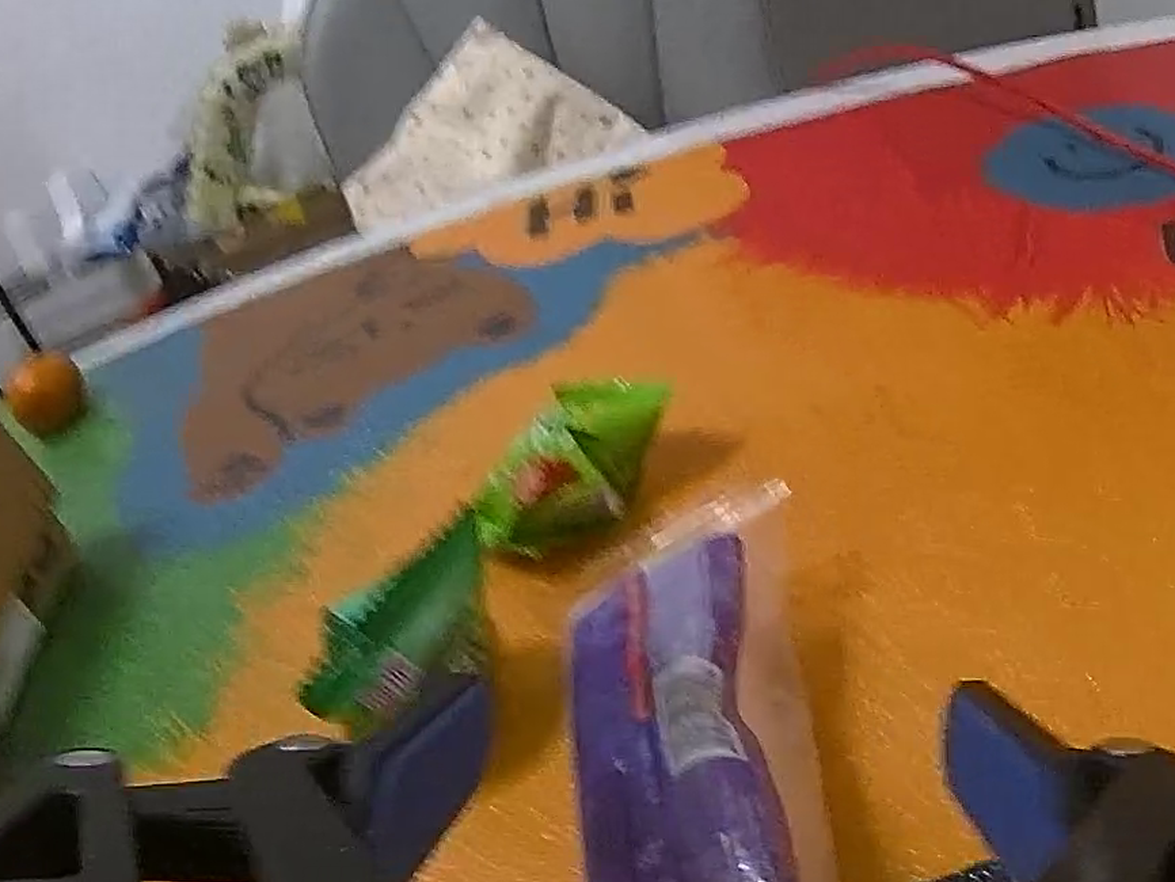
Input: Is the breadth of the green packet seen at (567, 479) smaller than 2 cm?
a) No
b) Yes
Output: a)
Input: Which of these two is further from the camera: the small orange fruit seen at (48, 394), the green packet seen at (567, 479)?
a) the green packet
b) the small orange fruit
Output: b)
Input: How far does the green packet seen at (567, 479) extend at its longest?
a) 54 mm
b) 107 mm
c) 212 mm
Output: a)
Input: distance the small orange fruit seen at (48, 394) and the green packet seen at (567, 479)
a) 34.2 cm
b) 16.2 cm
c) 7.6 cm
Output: a)
